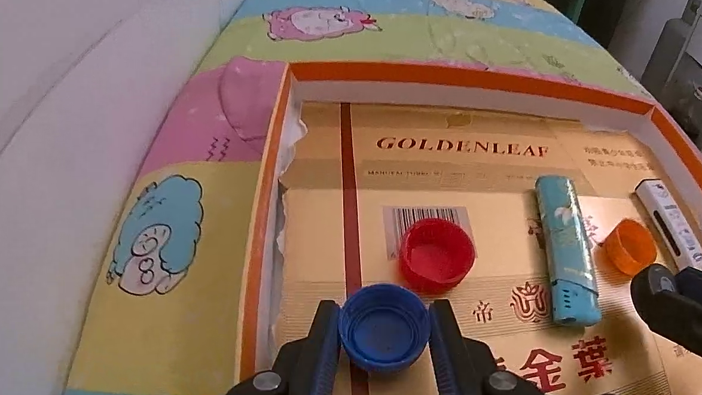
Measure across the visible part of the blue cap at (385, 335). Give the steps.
Actual span ≈ 3.1 cm
Edges: (376, 283), (392, 372)
Span in pixels = √((392 − 376)² + (372 − 283)²) = 90 px
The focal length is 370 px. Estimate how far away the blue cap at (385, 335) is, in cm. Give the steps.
Depth = focal length × actual span / span in pixels = 370 × 3.1 / 90 = 12.7 cm
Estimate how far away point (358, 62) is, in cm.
21.4
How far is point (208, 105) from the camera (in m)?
0.230
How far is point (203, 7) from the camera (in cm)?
28.7
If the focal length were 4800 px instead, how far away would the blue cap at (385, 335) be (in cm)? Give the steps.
Depth = focal length × actual span / span in pixels = 4800 × 3.1 / 90 = 165.3 cm
